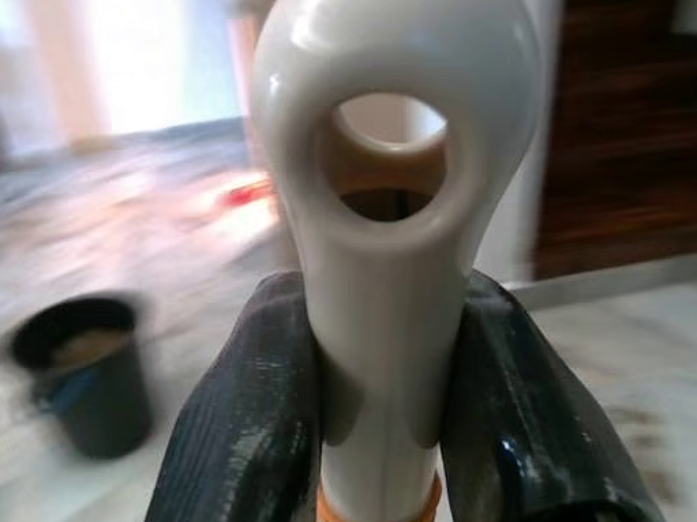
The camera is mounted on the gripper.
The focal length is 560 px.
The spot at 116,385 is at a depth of 90.1 centimeters.
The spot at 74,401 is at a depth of 86.6 centimeters.
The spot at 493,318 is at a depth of 7.6 centimeters.
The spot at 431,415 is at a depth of 8.0 centimeters.
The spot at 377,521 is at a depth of 9.7 centimeters.
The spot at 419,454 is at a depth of 8.6 centimeters.
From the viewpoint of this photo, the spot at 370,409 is 7.9 centimeters away.
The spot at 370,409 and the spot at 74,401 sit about 92.4 centimeters from each other.
